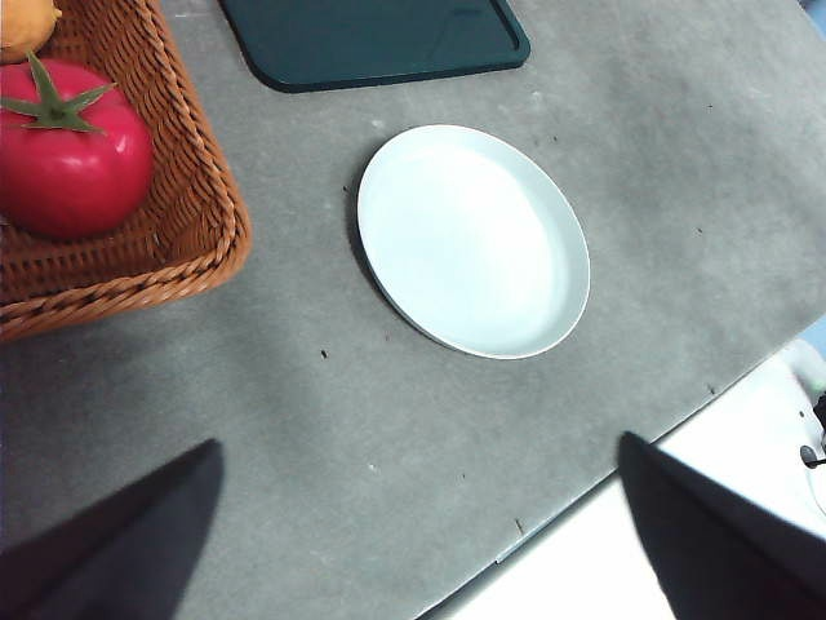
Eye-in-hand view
Which way should the tomato at [75, 168] slide to reach the farther side edge of the photo, left or right? Format: JSON -> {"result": "right"}
After spinning the image a half circle, would the tomato at [75, 168] lie right or left of centre? Format: JSON -> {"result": "right"}
Pushing it toward the image centre, which direction does the basket at [185, 242] go: left or right? Format: JSON -> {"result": "right"}
